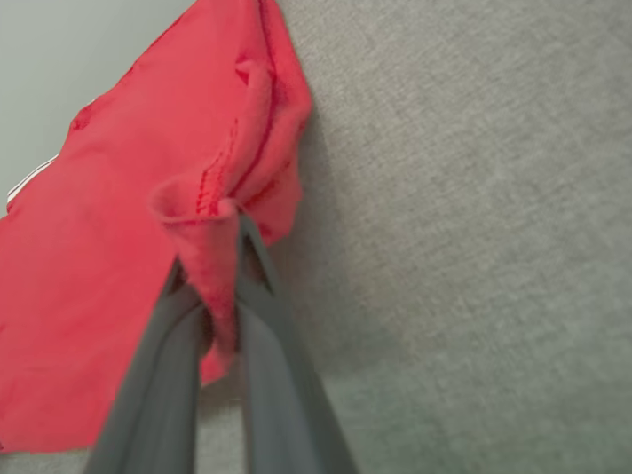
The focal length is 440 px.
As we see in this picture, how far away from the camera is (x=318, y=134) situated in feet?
0.544

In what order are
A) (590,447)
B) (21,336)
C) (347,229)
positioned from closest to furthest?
(590,447) < (347,229) < (21,336)

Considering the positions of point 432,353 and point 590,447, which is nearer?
point 590,447

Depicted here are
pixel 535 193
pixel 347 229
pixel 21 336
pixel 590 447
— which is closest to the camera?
pixel 590 447

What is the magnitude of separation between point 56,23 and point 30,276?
0.480 meters

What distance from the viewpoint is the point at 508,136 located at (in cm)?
12.7

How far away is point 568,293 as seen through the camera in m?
0.108

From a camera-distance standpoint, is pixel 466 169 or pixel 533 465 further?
pixel 466 169

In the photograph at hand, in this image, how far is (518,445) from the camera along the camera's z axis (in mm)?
104

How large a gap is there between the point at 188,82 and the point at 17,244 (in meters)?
0.222

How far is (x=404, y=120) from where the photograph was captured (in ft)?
0.481

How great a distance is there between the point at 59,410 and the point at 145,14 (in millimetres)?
591

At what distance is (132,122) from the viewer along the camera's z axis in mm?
267

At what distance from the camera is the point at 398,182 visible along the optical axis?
0.458 feet

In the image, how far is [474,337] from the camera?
115 mm

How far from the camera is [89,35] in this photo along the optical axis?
23.11 inches

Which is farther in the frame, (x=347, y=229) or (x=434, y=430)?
(x=347, y=229)

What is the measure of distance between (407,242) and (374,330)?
2.7 centimetres

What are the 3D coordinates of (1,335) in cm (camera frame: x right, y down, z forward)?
(-20.6, 6.7, 25.5)

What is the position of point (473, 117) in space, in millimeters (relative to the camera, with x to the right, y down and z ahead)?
(45, -35, 134)

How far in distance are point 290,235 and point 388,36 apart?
3.27 inches

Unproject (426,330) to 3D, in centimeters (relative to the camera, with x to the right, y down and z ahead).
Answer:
(2.8, 2.4, 12.2)
